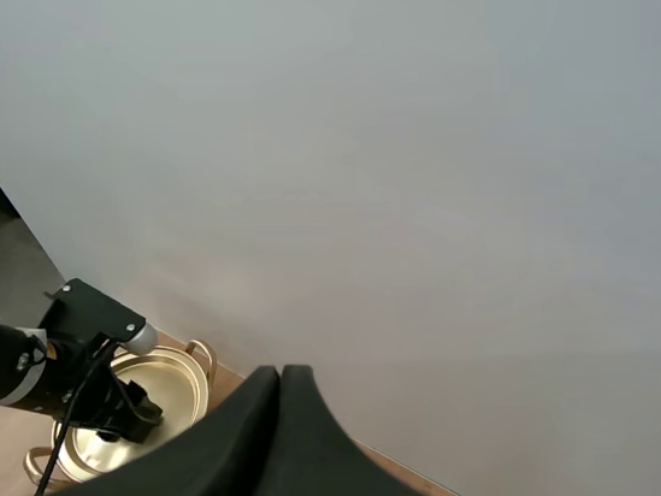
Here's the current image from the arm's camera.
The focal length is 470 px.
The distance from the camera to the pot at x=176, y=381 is 55 cm.
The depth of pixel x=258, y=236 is 40 cm.
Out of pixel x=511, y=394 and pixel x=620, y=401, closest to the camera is pixel x=620, y=401.
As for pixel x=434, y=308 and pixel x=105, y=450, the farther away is pixel x=105, y=450.
